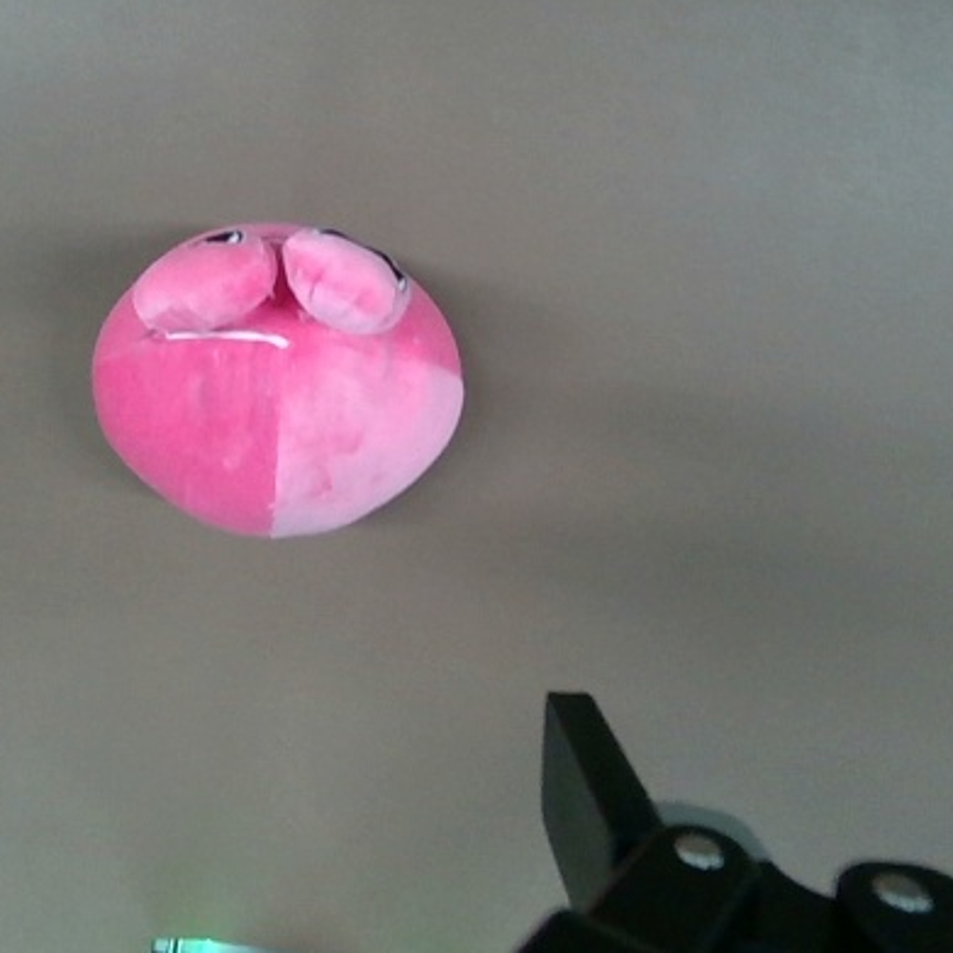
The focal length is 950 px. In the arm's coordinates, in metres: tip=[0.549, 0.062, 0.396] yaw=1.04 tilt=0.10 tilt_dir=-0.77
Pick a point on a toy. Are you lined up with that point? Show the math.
Toy: pixel (276, 369)
Where the gripper would land: (324, 378)
Error right in the image ≈ -0.021 m
Error up in the image ≈ 0.005 m
Image right, in the arm's axes = (cos(yaw), sin(yaw)) = (cos(1.04), sin(1.04)) = (0.506, 0.862)
Image up, in the arm's axes = (-sin(yaw), cos(yaw)) = (-0.862, 0.506)
Move = error right × image right + error up × image up = -0.021 × (0.506, 0.862) + 0.005 × (-0.862, 0.506) = (-0.015, -0.016) m
Target = tip + move = (0.549, 0.062) + (-0.015, -0.016) = (0.534, 0.046) m
Distance to move = √((-0.015)² + (-0.016)²) = 0.022 m
Lined up (within 0.02 m)? 0.022 ≥ 0.02, so no
